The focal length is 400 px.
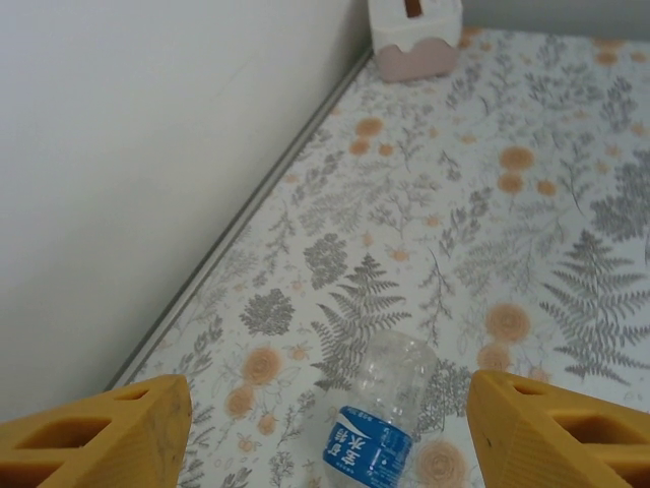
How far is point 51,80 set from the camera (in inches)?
13.16

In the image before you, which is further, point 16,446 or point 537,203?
point 537,203

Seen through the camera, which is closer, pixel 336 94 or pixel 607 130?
pixel 607 130

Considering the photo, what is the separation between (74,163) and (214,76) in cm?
19.2

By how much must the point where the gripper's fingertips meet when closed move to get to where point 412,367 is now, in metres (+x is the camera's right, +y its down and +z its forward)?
(0.087, 0.084, 0.292)

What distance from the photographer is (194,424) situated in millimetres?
403

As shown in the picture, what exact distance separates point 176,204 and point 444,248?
0.323m

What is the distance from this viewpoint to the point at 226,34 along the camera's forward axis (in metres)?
0.469

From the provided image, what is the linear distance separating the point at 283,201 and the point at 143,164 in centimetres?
17.9

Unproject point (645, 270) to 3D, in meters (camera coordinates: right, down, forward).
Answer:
(0.316, 0.026, 0.385)

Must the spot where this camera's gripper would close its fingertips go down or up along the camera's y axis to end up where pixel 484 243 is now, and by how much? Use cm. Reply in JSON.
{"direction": "up", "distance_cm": 3.6}

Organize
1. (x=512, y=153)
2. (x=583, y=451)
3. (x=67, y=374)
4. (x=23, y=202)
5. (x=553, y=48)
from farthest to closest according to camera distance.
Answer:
(x=553, y=48) → (x=512, y=153) → (x=67, y=374) → (x=23, y=202) → (x=583, y=451)

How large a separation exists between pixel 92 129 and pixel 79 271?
0.146 meters

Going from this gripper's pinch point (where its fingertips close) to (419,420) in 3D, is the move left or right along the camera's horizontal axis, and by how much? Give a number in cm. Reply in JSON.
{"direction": "right", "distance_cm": 8.8}

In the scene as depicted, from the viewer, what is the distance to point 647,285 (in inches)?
14.86

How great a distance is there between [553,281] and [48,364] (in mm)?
527

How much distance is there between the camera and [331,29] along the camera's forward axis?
640mm

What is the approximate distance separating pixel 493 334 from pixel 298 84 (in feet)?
1.482

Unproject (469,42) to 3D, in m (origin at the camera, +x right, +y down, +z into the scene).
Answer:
(0.236, -0.320, 0.629)

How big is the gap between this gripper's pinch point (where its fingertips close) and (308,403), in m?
0.320

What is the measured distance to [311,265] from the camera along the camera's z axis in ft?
1.549

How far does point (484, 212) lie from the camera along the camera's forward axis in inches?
18.06

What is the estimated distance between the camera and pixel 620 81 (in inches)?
20.37

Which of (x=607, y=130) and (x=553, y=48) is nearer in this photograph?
(x=607, y=130)

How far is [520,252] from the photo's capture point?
1.387 feet

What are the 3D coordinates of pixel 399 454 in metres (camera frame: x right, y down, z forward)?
(0.061, 0.161, 0.304)

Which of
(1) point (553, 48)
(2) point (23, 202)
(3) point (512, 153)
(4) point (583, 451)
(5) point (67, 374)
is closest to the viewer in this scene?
(4) point (583, 451)
